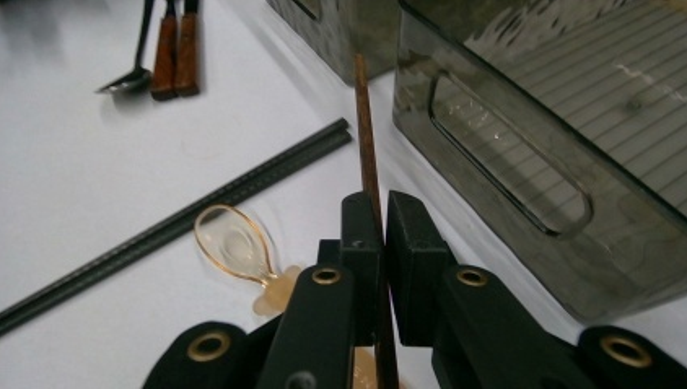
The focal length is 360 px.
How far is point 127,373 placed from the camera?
0.152 meters

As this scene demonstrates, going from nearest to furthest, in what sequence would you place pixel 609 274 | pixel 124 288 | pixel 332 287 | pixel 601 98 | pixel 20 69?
1. pixel 332 287
2. pixel 609 274
3. pixel 124 288
4. pixel 601 98
5. pixel 20 69

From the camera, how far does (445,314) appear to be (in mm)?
66

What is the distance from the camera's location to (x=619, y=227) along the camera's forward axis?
11.2 cm

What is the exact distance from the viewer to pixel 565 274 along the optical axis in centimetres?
14.4

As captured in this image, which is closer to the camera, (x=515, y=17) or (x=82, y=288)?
(x=82, y=288)

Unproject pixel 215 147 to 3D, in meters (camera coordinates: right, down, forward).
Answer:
(-0.080, -0.030, 0.221)

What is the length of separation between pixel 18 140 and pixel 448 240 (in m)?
0.288

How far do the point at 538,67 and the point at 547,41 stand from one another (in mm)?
31

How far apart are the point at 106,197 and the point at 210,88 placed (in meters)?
0.101

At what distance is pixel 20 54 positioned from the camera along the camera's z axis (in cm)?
30.0

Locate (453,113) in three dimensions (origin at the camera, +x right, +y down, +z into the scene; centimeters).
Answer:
(5.0, -3.7, 16.0)

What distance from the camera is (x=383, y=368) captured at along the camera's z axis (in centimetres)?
8.1

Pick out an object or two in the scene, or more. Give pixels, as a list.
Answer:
- small clear plastic spoon (235,243)
- thin brown chopstick (365,121)

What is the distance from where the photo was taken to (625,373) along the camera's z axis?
49mm

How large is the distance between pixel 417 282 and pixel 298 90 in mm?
198

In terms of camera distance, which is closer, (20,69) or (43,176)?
(43,176)

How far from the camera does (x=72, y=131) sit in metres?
0.241
